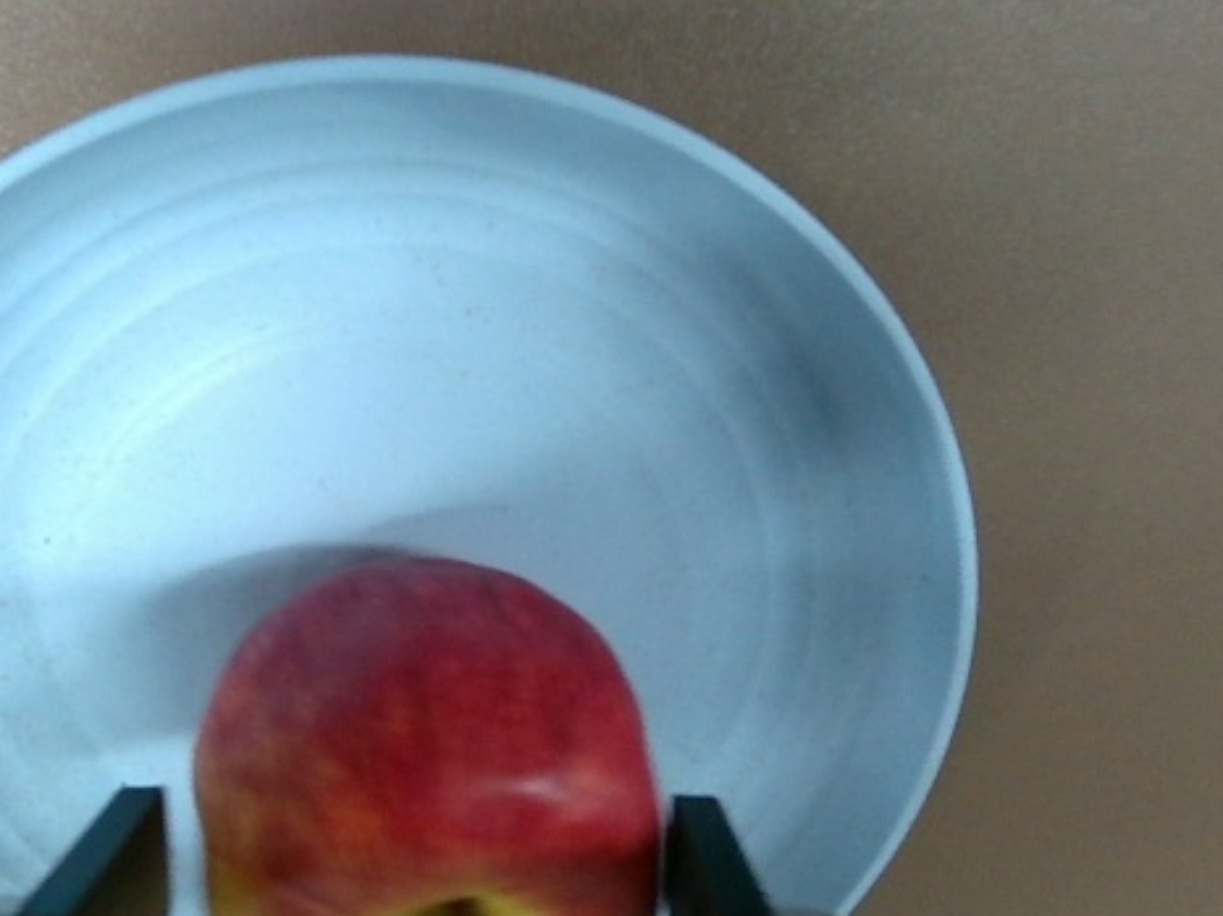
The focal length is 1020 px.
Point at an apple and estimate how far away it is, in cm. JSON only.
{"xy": [431, 801], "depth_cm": 12.6}
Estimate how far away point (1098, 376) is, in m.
0.189
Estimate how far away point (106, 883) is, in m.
0.129
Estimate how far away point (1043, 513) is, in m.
0.198
